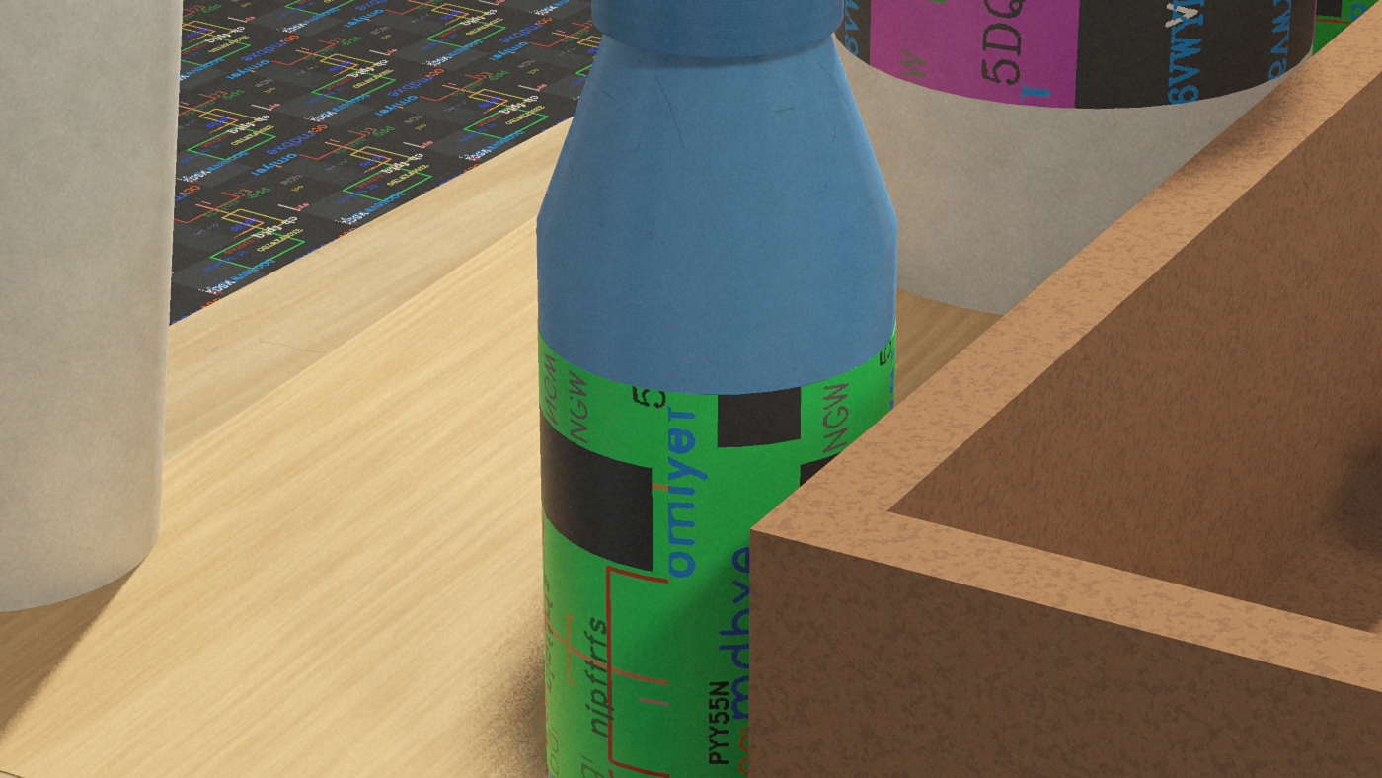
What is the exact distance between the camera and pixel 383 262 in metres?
0.648

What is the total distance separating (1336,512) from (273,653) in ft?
0.547

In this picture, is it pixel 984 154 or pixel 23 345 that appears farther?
pixel 984 154

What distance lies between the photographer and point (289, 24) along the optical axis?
9.833 ft

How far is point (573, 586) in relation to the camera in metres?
0.436

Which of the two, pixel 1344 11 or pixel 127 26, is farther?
pixel 1344 11

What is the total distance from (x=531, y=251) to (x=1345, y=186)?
0.184 meters

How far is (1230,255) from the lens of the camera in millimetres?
478

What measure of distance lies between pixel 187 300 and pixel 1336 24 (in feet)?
6.074

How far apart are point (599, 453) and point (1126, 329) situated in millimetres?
73

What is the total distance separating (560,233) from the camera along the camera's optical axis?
1.375 ft

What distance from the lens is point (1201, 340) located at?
0.475 m

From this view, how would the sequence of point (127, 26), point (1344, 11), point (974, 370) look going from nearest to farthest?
point (974, 370) < point (127, 26) < point (1344, 11)

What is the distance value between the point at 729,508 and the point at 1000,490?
33 millimetres

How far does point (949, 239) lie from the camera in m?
0.624

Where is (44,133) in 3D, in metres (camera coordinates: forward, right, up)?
(0.491, -0.090, 0.036)

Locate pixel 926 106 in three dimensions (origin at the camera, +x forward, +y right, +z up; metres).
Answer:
(0.617, 0.041, 0.050)

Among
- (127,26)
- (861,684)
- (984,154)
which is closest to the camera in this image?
(861,684)

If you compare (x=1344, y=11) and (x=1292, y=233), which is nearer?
(x=1292, y=233)

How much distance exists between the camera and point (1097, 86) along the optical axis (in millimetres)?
604

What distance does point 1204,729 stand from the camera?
1.209 feet

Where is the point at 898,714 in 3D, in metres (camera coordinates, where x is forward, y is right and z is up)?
(0.388, 0.023, -0.036)

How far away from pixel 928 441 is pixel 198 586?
164 mm
